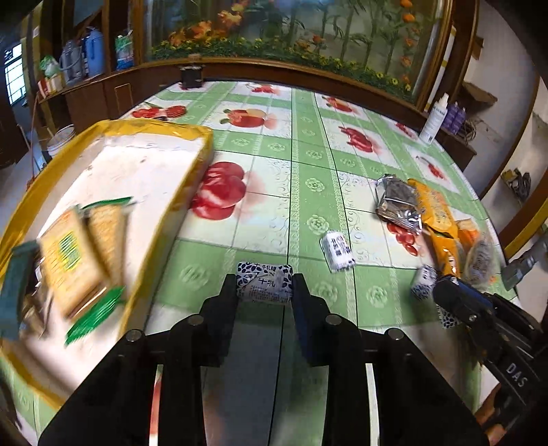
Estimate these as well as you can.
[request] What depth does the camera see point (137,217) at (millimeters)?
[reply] The depth is 175 mm.
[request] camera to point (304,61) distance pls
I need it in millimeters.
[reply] 915 mm or so.
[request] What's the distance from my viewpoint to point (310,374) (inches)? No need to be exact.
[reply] 5 in, roughly.
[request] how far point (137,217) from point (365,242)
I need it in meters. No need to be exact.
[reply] Just about 0.22 m.
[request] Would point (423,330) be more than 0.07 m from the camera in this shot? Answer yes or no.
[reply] Yes
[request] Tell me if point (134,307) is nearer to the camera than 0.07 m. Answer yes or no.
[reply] No
